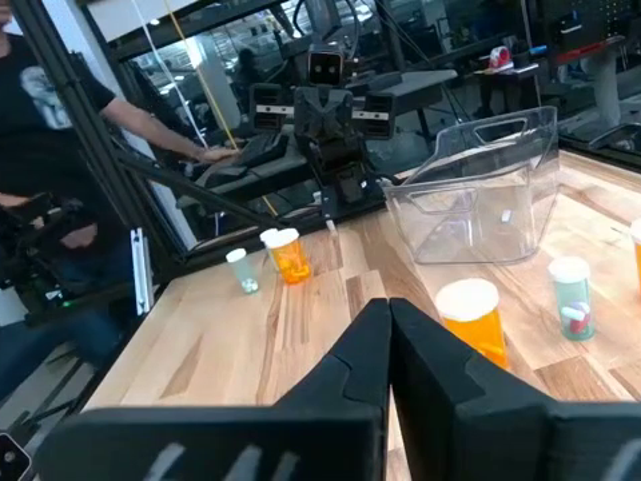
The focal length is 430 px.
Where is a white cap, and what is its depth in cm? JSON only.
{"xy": [466, 299], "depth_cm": 31.8}
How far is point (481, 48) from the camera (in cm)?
337.2
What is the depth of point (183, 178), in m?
0.720
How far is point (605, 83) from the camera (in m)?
2.821
